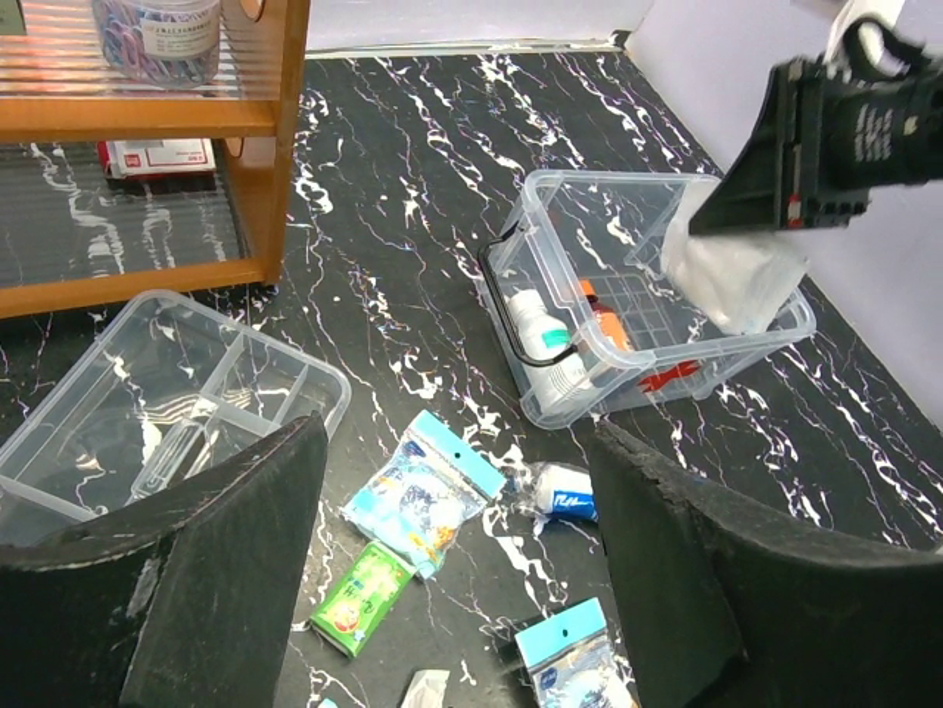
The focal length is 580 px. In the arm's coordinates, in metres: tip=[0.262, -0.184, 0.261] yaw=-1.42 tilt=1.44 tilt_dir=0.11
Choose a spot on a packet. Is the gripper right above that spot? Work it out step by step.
Packet: pixel (436, 483)
Going straight down, the gripper lands at: (317, 596)
Error right in the image ≈ 0.067 m
Error up in the image ≈ 0.076 m
Image right, in the arm's axes = (cos(yaw), sin(yaw)) = (cos(-1.42), sin(-1.42)) = (0.150, -0.989)
Image up, in the arm's axes = (-sin(yaw), cos(yaw)) = (0.989, 0.150)
Move = error right * image right + error up * image up = 0.067 * (0.150, -0.989) + 0.076 * (0.989, 0.150) = (0.085, -0.055) m
Goal = tip + move = (0.262, -0.184) + (0.085, -0.055) = (0.347, -0.239) m
Length of the move = sqrt(0.085^2 + (-0.055)^2) = 0.101 m
Lined up (within 0.02 m)? 0.101 >= 0.02, so no
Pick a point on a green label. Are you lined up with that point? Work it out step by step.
Green label: pixel (548, 338)
Going straight down, the gripper lands at: (317, 596)
Error right in the image ≈ 0.143 m
Error up in the image ≈ 0.190 m
Image right, in the arm's axes = (cos(yaw), sin(yaw)) = (cos(-1.42), sin(-1.42)) = (0.150, -0.989)
Image up, in the arm's axes = (-sin(yaw), cos(yaw)) = (0.989, 0.150)
Move = error right * image right + error up * image up = 0.143 * (0.150, -0.989) + 0.190 * (0.989, 0.150) = (0.209, -0.113) m
Goal = tip + move = (0.262, -0.184) + (0.209, -0.113) = (0.471, -0.297) m
Length of the move = sqrt(0.209^2 + (-0.113)^2) = 0.238 m
Lined up (within 0.02 m)? 0.238 >= 0.02, so no
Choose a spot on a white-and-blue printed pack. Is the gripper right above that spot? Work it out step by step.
White-and-blue printed pack: pixel (568, 655)
Going straight down, the gripper lands at: (317, 596)
Error right in the image ≈ 0.158 m
Error up in the image ≈ -0.027 m
Image right, in the arm's axes = (cos(yaw), sin(yaw)) = (cos(-1.42), sin(-1.42)) = (0.150, -0.989)
Image up, in the arm's axes = (-sin(yaw), cos(yaw)) = (0.989, 0.150)
Move = error right * image right + error up * image up = 0.158 * (0.150, -0.989) + (-0.027) * (0.989, 0.150) = (-0.003, -0.160) m
Goal = tip + move = (0.262, -0.184) + (-0.003, -0.160) = (0.259, -0.344) m
Length of the move = sqrt((-0.003)^2 + (-0.160)^2) = 0.160 m
Lined up (within 0.02 m)? 0.160 >= 0.02, so no
